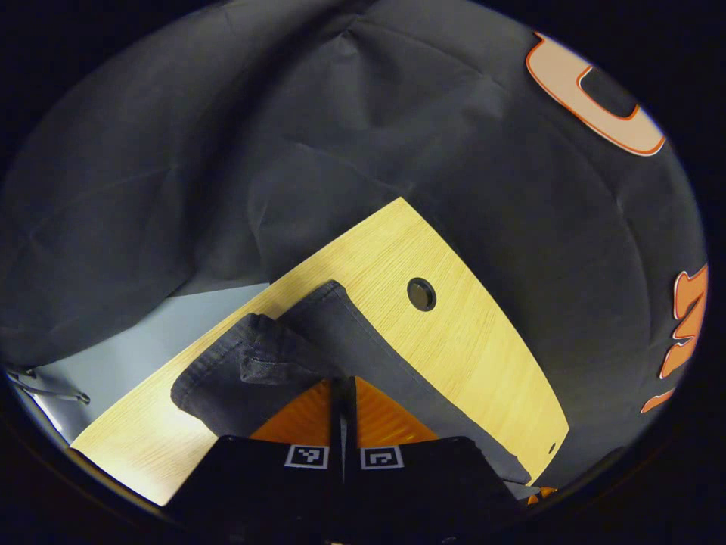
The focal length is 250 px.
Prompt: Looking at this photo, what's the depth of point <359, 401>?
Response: 10.5 centimeters

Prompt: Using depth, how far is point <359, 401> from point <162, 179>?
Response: 49.3 centimeters

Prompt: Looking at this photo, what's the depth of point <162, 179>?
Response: 29.7 centimeters

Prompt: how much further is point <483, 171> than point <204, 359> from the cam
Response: 18.2 centimeters

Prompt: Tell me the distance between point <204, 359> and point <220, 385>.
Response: 3.0 centimeters

